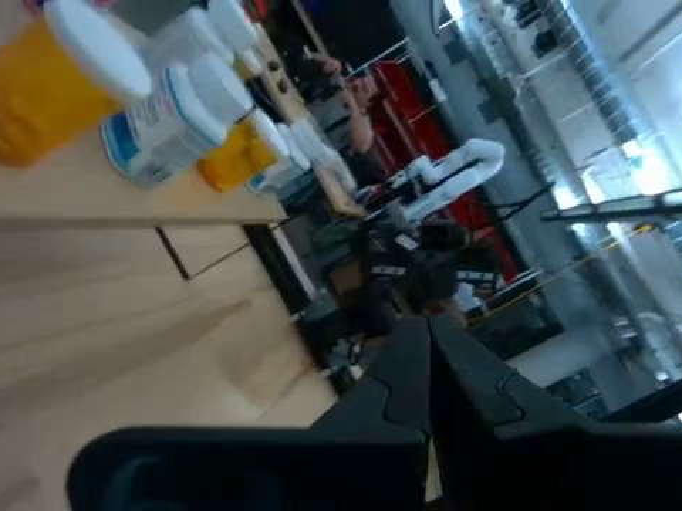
Can you tell if the surface at 162,322 is more than 0.3 m away from the camera?
A. No B. Yes
Answer: B.
which is deeper the surface at 331,342 or the surface at 618,131
A. the surface at 331,342 B. the surface at 618,131
Answer: B.
distance camera the surface at 529,268
A. 4.6 m B. 7.9 m
Answer: A.
The surface at 598,283 vs the surface at 210,321, which is nearer the lens?
A. the surface at 210,321 B. the surface at 598,283
Answer: A.
How far would I have to move to get from the surface at 210,321 to the surface at 331,342 in a straight line?
A. 0.3 m B. 0.5 m
Answer: A.
Judging from the image, how far is the surface at 529,268 from the surface at 581,151?
A. 2.5 m B. 5.1 m C. 1.3 m D. 10.0 m
Answer: C.
